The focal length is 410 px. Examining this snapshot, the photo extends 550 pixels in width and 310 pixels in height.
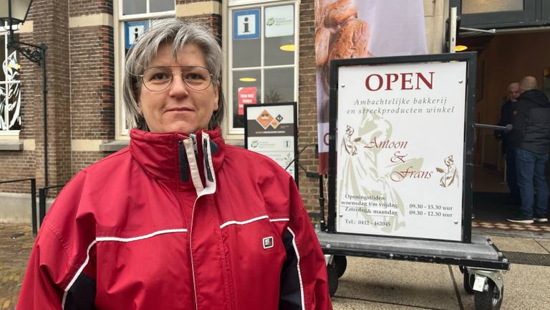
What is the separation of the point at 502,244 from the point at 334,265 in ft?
8.76

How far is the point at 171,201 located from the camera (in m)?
1.25

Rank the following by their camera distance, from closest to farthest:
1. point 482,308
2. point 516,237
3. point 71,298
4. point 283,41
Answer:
point 71,298, point 482,308, point 516,237, point 283,41

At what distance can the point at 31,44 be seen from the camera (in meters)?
6.84

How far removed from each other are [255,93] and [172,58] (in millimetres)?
5278

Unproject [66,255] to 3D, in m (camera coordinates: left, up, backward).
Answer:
(0.57, -0.27, -1.14)

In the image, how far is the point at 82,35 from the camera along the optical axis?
283 inches

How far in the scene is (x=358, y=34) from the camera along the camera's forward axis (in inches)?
137

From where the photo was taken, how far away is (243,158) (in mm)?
1500

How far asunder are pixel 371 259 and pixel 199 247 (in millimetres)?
3619

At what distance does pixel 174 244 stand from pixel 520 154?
6054 millimetres

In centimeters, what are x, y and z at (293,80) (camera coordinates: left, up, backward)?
(-29, 114, -632)

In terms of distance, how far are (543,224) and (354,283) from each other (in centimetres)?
365

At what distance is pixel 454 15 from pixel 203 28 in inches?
108

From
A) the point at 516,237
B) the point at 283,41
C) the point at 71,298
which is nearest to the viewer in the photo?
the point at 71,298

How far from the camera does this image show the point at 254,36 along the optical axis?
255 inches

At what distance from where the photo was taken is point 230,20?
658cm

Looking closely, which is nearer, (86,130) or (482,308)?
(482,308)

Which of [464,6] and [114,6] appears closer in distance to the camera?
[464,6]

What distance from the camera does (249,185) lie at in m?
1.40

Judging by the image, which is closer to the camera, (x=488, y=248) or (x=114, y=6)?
(x=488, y=248)

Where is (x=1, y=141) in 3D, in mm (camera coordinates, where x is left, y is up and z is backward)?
(5103, 247, -7707)

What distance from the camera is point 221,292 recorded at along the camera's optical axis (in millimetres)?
1184
